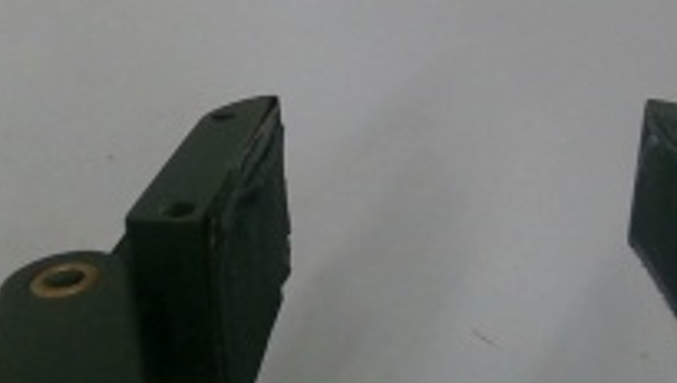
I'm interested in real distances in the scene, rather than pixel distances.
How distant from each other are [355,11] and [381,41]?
1.0cm

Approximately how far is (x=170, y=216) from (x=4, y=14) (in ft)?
0.374

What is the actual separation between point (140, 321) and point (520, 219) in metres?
0.101

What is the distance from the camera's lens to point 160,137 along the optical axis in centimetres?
16.0

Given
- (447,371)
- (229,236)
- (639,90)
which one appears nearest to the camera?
(229,236)

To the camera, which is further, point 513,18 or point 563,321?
point 513,18

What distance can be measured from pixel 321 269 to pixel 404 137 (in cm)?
3.6

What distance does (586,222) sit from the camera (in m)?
0.159

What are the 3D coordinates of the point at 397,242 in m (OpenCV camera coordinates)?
(0.013, 0.011, 0.155)

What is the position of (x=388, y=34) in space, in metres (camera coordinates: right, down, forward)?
(0.012, -0.038, 0.171)

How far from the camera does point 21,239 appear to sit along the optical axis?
152 mm

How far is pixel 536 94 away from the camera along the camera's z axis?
168 millimetres

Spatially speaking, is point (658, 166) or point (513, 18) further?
point (513, 18)

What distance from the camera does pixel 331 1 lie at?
17.3 centimetres

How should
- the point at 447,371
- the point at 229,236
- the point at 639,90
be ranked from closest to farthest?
the point at 229,236
the point at 447,371
the point at 639,90

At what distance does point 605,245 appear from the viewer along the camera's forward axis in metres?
0.157

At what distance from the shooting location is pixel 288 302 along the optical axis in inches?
5.93

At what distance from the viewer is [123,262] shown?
80 mm

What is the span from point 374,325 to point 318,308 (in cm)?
1.2

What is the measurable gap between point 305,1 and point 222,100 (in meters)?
0.032

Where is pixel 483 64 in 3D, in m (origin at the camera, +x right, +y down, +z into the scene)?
(0.035, -0.031, 0.170)

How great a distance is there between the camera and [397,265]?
0.505 feet
